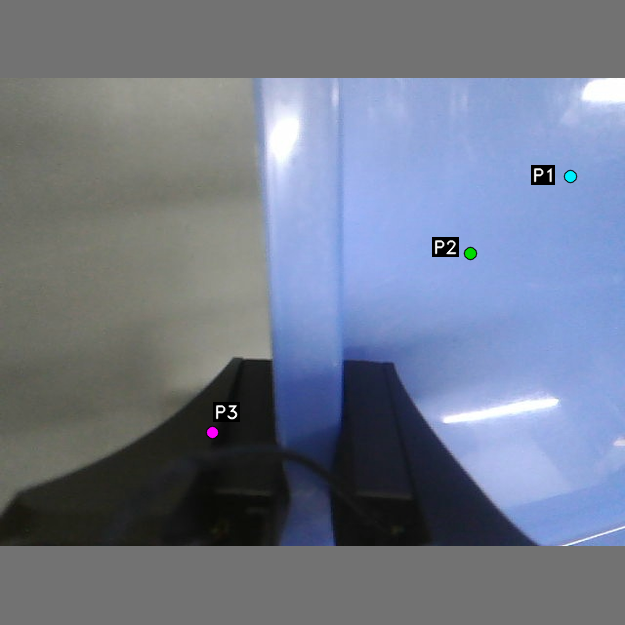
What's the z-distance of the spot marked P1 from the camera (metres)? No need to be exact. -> The depth is 0.12 m.
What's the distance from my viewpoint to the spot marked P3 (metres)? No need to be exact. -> About 0.08 m.
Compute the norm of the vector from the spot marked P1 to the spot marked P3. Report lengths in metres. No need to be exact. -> Close to 0.11 m.
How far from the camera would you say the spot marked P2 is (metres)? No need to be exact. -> About 0.13 m.
